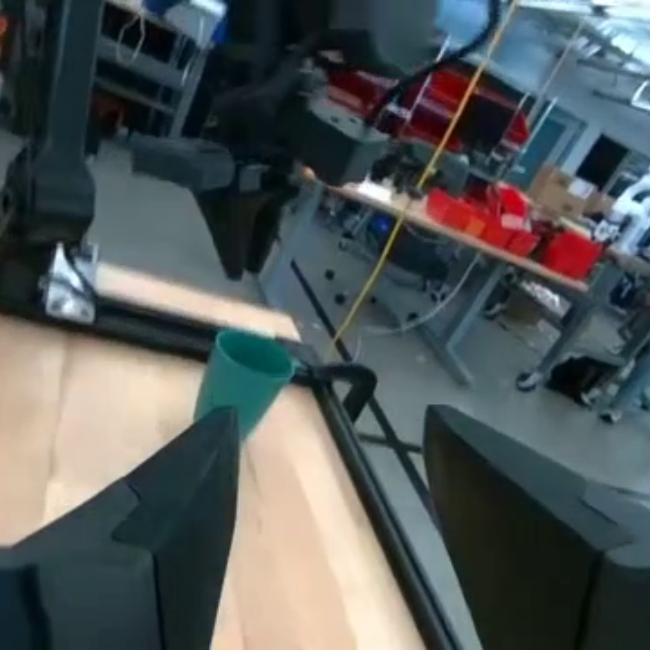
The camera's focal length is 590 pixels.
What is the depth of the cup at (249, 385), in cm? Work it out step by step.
True size ≈ 6.7 cm
Edge pixels: (207, 367), (274, 397)
Size in pixels = sqrt((274 - 207)^2 + (397 - 367)^2) = 73 px
Depth = focal length * true size / size in pixels = 590 * 6.7 / 73 = 54.2 cm
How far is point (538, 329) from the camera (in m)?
4.328
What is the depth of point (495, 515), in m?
0.078
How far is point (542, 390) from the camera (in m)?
3.636
